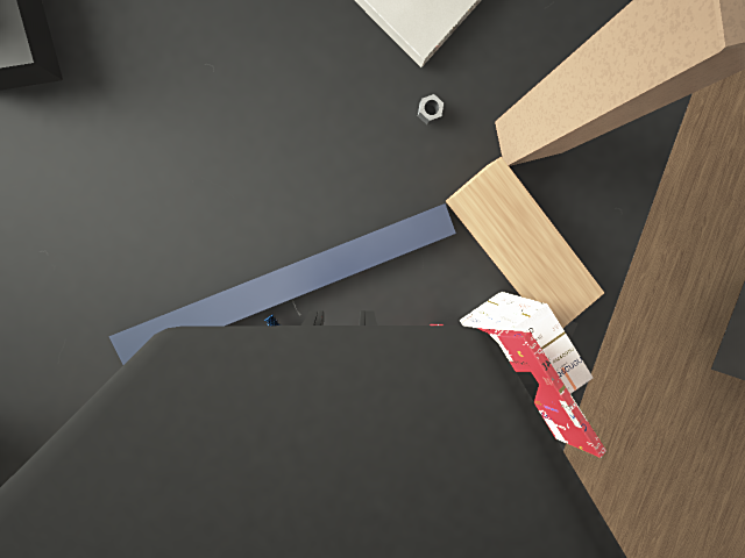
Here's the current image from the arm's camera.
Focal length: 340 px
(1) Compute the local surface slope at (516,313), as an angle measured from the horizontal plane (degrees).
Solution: 90°
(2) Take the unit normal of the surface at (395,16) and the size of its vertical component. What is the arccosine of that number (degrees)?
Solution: 0°
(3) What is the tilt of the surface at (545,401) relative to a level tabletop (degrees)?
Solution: 72°
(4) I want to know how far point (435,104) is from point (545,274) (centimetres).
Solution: 14.7 cm
